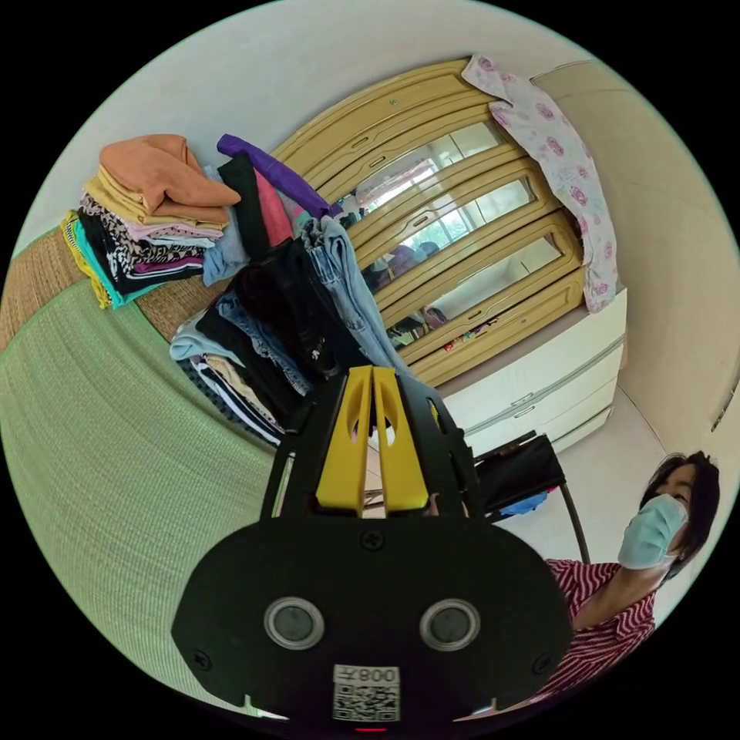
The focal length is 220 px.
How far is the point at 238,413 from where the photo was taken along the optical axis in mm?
340

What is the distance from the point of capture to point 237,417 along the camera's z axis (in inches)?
13.88
